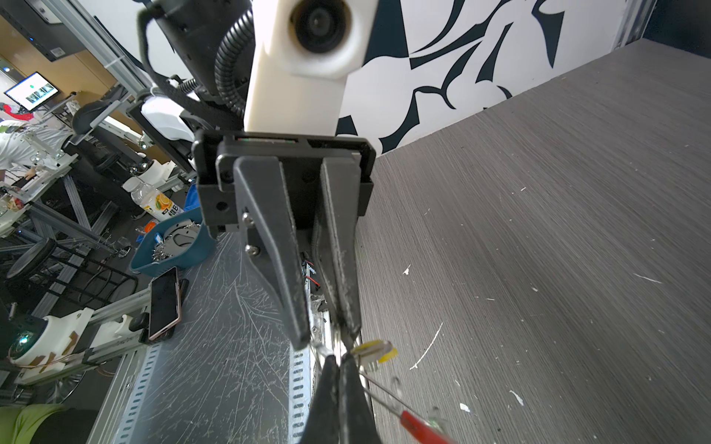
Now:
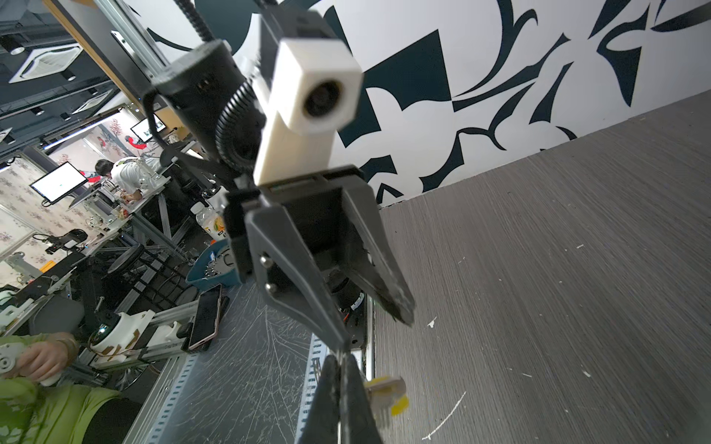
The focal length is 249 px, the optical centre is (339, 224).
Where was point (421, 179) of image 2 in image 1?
[381, 140]
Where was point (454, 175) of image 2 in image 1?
[411, 135]
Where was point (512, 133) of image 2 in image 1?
[461, 92]
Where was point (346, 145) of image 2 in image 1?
hidden
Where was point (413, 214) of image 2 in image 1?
[377, 174]
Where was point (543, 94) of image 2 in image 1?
[487, 53]
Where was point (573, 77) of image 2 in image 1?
[512, 38]
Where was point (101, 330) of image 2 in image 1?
[23, 340]
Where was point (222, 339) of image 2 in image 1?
[188, 323]
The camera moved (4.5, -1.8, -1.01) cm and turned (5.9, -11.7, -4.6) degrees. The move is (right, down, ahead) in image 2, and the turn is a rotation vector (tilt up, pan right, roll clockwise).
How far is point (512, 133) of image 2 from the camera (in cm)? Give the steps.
Same point in image 1: (461, 92)
Lens distortion: small, but non-square pixels can throw off triangulation
Estimated depth ≈ 59.0 cm
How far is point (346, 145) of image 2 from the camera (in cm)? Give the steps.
Same point in image 1: hidden, so can't triangulate
Estimated depth ≈ 64.7 cm
